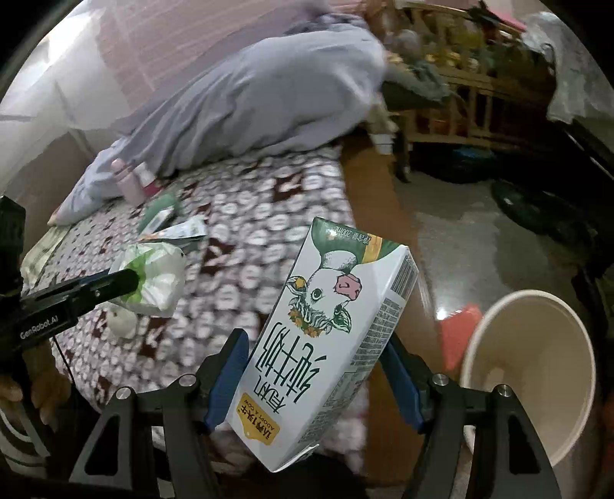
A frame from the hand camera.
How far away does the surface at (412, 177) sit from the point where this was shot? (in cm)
Estimated at 95.9 cm.
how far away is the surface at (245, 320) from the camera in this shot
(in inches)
The depth is 8.5 in.
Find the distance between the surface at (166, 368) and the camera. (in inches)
Around 7.9 in.
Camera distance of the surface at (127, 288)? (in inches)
Maybe 5.5 in.
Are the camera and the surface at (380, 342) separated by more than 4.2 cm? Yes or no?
Yes.
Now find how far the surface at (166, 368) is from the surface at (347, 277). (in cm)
About 22.2 cm, straight-line.
